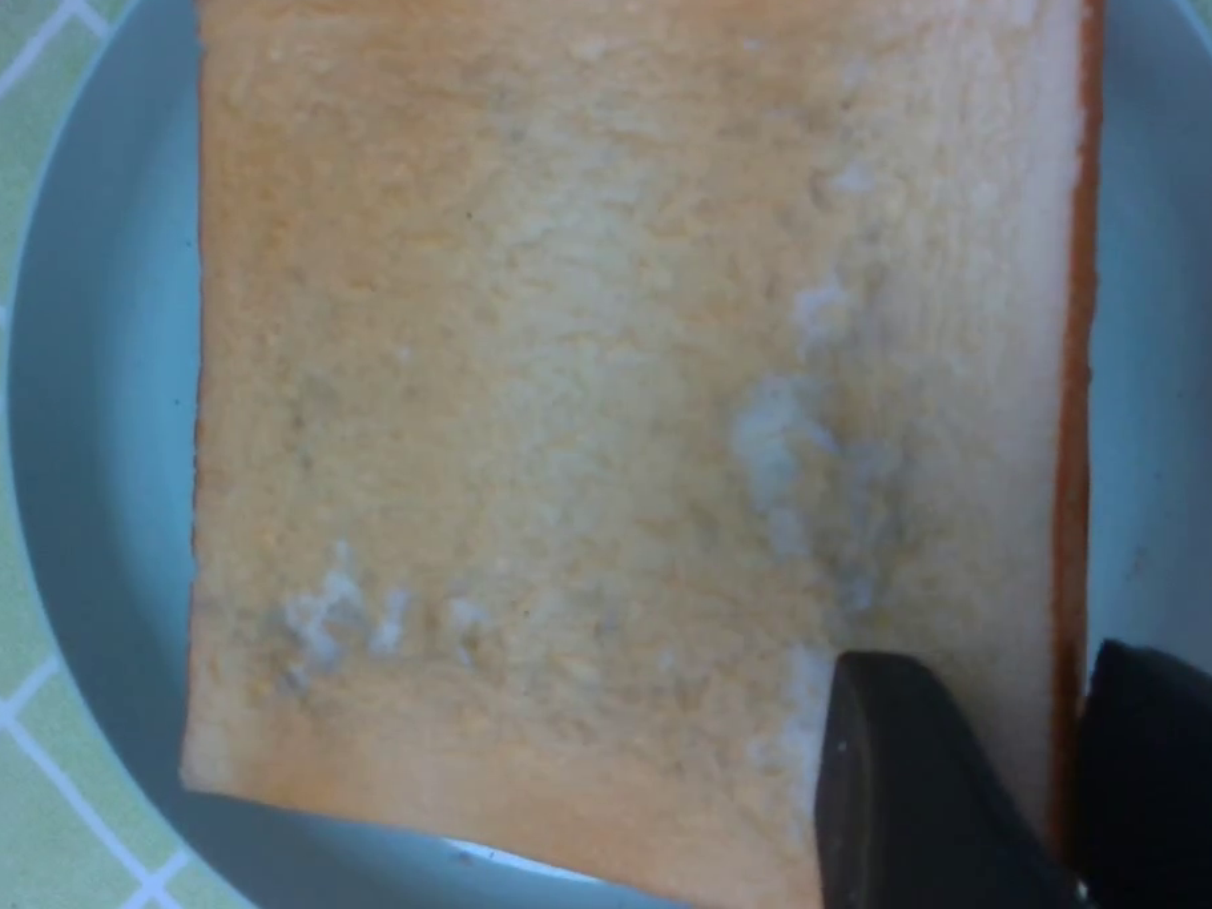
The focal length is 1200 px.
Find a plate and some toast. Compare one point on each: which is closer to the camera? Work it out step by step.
Plate: at (1199, 394), depth ≈ 16.7 cm
Toast: at (649, 234), depth ≈ 12.9 cm
Compare the depths: 12.9 < 16.7
Closer: toast
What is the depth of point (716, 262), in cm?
12.5
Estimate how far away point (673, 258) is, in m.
0.13
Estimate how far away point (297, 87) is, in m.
0.14
